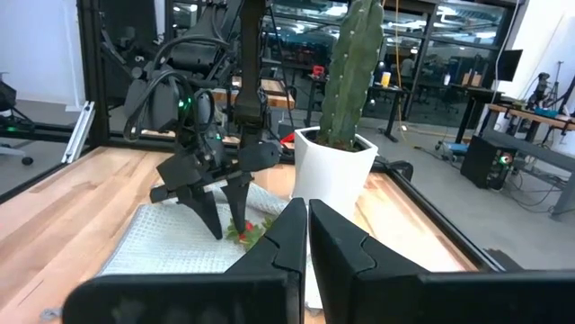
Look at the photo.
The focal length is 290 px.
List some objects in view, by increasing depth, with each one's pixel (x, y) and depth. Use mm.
- white bubble wrap sheet: [168, 237], 408 mm
- green cactus: [355, 56], 429 mm
- white plant pot: [336, 177], 470 mm
- black computer tower: [487, 164], 3009 mm
- black tripod: [551, 100], 3192 mm
- black monitor: [508, 61], 3430 mm
- yellow bottle: [385, 79], 4194 mm
- office chair: [450, 95], 4746 mm
- office chair: [422, 91], 4761 mm

